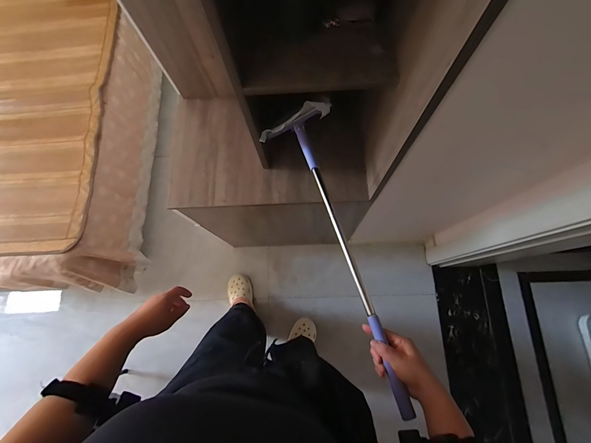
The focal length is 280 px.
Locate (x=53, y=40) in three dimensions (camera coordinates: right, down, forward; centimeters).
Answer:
(-111.4, -83.4, 129.8)

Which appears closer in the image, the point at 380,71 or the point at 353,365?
the point at 380,71

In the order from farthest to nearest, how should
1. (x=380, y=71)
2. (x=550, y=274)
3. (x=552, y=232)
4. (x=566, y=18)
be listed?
(x=550, y=274)
(x=552, y=232)
(x=566, y=18)
(x=380, y=71)

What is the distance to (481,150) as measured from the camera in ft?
2.632

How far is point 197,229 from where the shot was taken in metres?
1.588

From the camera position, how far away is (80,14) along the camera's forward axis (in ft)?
4.407

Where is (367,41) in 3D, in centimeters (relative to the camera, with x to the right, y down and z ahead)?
(13.5, -33.8, 52.8)

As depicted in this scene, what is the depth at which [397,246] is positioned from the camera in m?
1.473

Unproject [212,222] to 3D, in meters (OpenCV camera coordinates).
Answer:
(-0.327, 0.003, 1.110)

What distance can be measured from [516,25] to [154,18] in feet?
2.784

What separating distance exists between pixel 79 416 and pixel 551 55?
1.055 metres

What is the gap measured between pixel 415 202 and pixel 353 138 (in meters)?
0.489

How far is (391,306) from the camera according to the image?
59.76 inches

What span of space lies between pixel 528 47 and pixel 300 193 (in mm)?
628

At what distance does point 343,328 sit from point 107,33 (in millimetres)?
1739

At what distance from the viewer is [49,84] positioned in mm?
1237

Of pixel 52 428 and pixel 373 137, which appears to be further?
pixel 373 137

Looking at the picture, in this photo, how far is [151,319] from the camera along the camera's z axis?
493mm

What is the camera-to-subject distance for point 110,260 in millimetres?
1127

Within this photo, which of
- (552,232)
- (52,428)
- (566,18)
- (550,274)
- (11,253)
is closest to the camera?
(52,428)

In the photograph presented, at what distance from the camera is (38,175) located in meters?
1.094

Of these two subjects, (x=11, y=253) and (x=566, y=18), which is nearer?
(x=566, y=18)

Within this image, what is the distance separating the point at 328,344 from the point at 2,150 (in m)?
1.578
